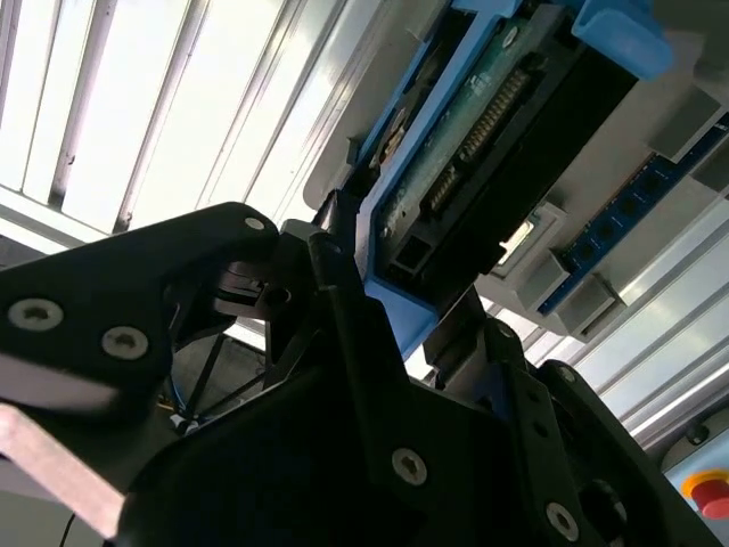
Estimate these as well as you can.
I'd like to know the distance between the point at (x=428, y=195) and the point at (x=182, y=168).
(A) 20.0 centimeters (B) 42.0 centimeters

(A) 20.0 centimeters

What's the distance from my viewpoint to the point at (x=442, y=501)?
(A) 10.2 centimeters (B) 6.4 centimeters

(B) 6.4 centimeters

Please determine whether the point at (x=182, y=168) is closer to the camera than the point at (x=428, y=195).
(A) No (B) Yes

(A) No

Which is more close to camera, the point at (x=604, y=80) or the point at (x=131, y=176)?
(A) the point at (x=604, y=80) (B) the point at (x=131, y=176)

(A) the point at (x=604, y=80)

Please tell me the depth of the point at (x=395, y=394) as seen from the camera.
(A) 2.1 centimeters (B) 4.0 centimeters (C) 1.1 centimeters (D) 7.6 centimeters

(D) 7.6 centimeters

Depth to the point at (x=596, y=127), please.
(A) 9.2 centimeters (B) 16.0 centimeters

(A) 9.2 centimeters

